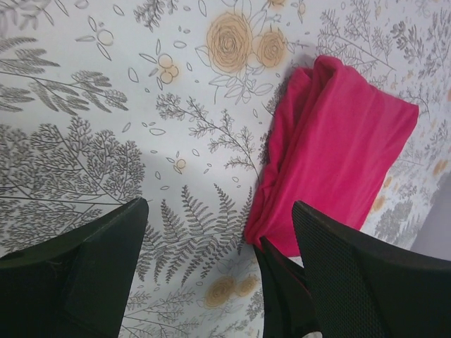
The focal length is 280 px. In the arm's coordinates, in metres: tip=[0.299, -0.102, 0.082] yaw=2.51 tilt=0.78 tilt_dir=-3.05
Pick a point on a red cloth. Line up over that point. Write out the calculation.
Red cloth: pixel (340, 133)
Spot straight below the gripper: (163, 168)
Gap right in the image ≈ 0.171 m
Gap up in the image ≈ 0.006 m
Image right, in the arm's axes = (cos(yaw), sin(yaw)) = (cos(2.51), sin(2.51)) = (-0.807, 0.590)
Image up, in the arm's axes = (-sin(yaw), cos(yaw)) = (-0.590, -0.807)
Move = gap right · image right + gap up · image up = 0.171 · (-0.807, 0.590) + 0.006 · (-0.590, -0.807) = (-0.142, 0.096) m
New position = tip + move = (0.299, -0.102) + (-0.142, 0.096) = (0.157, -0.006) m
Length of the move = √((-0.142)² + 0.096²) = 0.171 m
Lined up before moving (within 0.02 m)? 0.171 ≥ 0.02, so no
